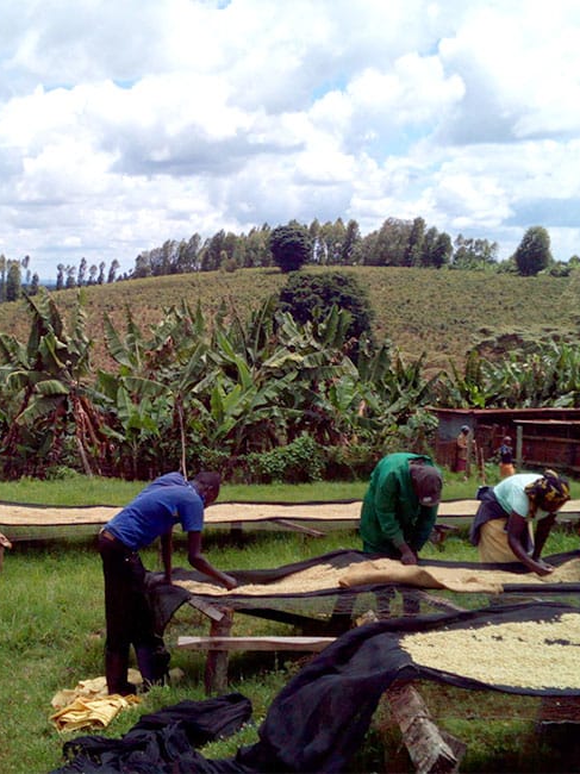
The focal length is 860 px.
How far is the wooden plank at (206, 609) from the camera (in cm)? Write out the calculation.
Endpoints: (191, 597), (222, 619)
Real size ≈ 22.8 cm
Apparent size = √((222 - 191)² + (619 - 597)²) = 38 px
Depth = focal length · real size / apparent size = 860 · 22.8 / 38 = 516.0 cm
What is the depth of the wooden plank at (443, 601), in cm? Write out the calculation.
Endpoints: (414, 594), (464, 610)
Real size ≈ 31.4 cm
Apparent size = √((464 - 414)² + (610 - 594)²) = 52 px
Depth = focal length · real size / apparent size = 860 · 31.4 / 52 = 519.3 cm
